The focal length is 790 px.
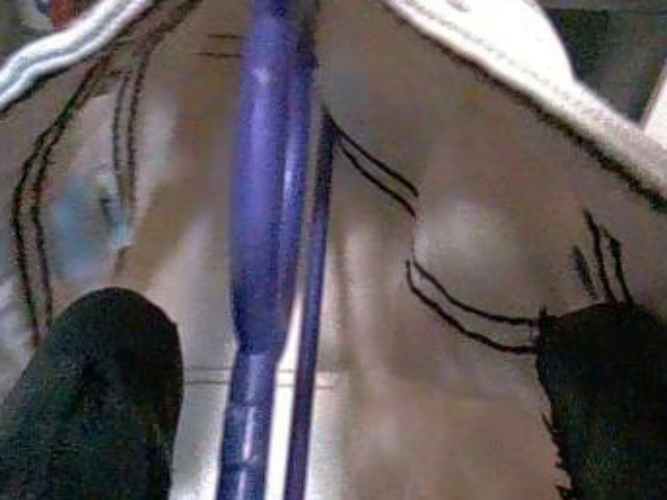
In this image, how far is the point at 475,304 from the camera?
0.128 m

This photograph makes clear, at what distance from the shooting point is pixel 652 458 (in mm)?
74

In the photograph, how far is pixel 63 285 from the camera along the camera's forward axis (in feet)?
0.420

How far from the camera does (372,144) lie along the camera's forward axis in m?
0.131

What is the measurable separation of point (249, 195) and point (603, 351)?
4.3cm

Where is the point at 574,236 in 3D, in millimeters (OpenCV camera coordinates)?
(31, -2, 102)

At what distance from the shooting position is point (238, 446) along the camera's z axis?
0.270 ft

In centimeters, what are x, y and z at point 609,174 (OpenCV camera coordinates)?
(3.0, -0.8, 8.6)

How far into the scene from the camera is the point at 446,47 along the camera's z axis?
0.279 ft

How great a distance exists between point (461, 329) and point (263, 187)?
0.067 metres

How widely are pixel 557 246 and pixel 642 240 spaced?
0.016 metres

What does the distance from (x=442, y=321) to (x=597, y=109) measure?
6.9cm

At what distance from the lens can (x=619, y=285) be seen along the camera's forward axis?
0.098m

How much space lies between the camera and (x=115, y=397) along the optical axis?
0.076 meters
